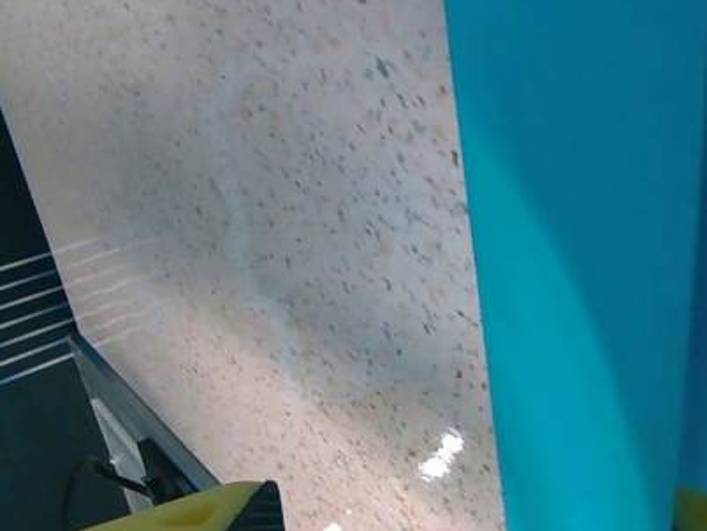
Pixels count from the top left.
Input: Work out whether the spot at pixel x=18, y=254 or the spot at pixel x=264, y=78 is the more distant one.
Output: the spot at pixel x=18, y=254
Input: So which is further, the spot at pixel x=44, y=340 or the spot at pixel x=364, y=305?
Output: the spot at pixel x=44, y=340
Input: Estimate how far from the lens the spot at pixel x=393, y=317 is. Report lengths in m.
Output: about 0.199 meters
